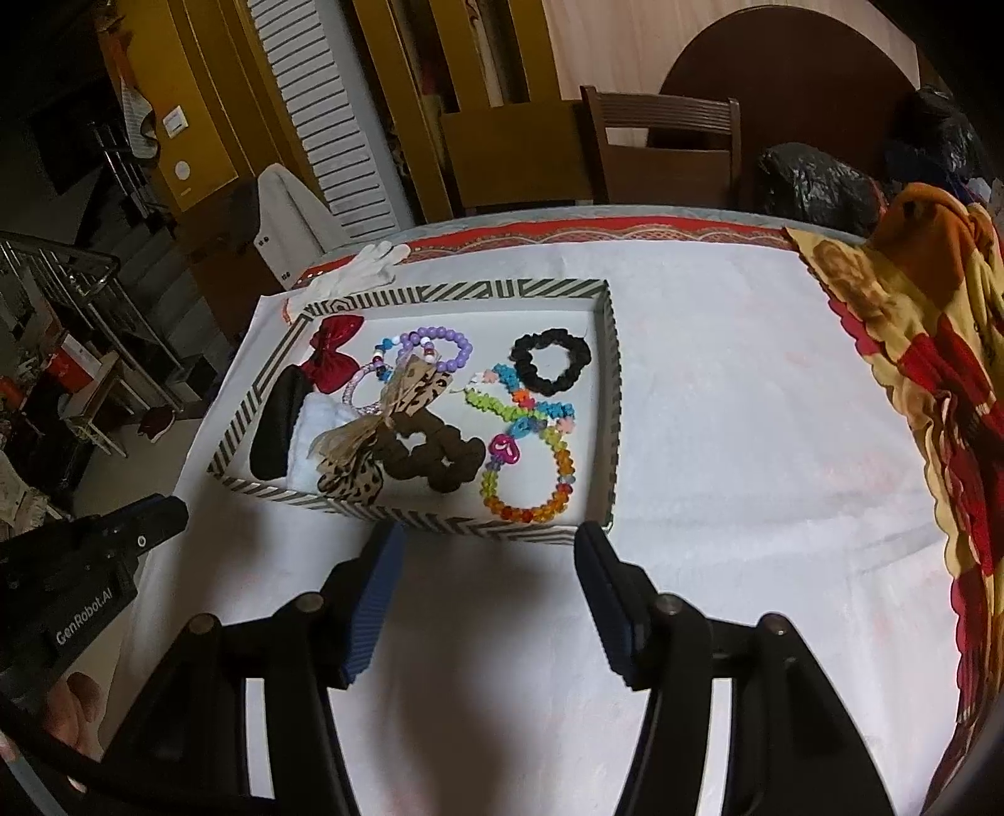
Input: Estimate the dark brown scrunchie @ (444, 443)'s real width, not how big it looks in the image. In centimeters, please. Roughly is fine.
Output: 4 centimeters
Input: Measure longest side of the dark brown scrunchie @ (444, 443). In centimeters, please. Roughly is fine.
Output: 8 centimeters
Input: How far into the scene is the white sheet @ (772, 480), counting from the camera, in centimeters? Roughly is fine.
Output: 21 centimeters
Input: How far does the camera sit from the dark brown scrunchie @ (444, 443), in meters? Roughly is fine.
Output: 0.26 meters
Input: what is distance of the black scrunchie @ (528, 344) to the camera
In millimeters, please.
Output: 323 millimeters
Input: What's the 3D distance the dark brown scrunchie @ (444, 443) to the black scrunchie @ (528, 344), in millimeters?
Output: 123 millimeters
